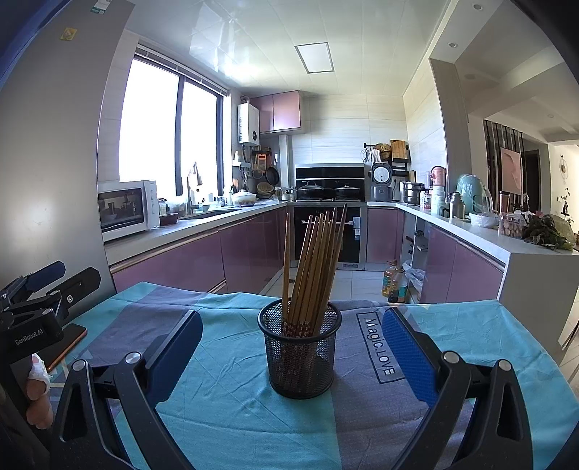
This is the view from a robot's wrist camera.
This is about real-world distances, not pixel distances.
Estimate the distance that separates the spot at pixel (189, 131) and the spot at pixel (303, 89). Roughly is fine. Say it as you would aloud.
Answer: one hundred forty-eight centimetres
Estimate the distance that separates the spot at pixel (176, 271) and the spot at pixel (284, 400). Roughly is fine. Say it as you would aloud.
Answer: eighty-three centimetres
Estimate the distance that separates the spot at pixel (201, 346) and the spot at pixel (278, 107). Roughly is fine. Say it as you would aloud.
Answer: two hundred seventy-nine centimetres
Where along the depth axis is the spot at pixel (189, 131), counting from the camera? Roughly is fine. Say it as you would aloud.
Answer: one hundred sixty-nine centimetres
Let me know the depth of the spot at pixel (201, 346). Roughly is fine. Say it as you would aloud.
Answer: twenty-eight centimetres
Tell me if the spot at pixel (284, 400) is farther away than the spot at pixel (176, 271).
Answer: no
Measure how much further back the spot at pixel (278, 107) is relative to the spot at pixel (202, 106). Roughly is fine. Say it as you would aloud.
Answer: fifty-six centimetres
